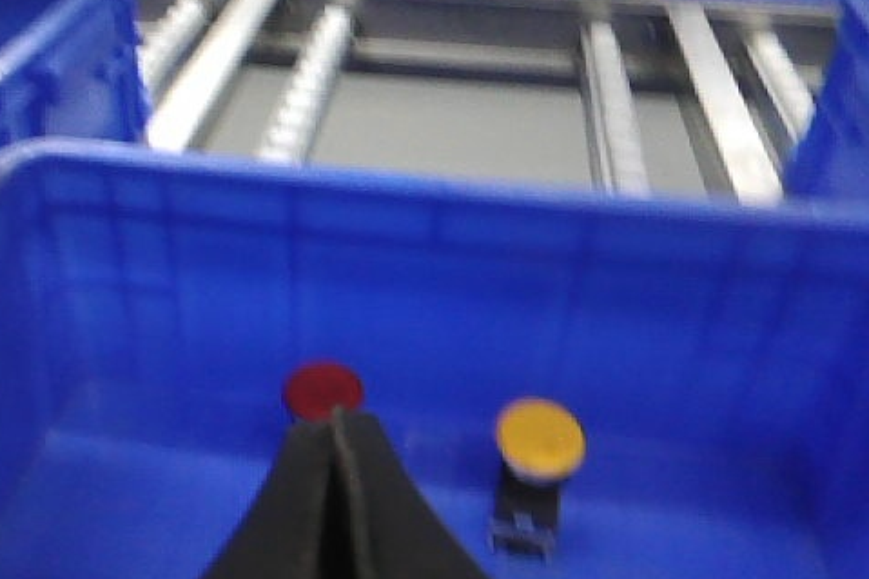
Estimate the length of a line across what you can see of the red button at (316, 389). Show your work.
Real size ≈ 3.7 cm
Opposite edges: (283, 401), (359, 376)
Size in the image = √((359 - 283)² + (401 - 376)²) = 80 px
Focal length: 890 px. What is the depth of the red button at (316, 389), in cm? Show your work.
Depth = focal length × real size / size in the image = 890 × 3.7 / 80 = 41.2 cm
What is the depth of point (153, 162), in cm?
41.2
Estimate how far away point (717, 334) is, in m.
0.42
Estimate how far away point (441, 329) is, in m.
0.44
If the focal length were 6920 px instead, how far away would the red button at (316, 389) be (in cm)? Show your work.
Depth = focal length × real size / size in the image = 6920 × 3.7 / 80 = 320.1 cm
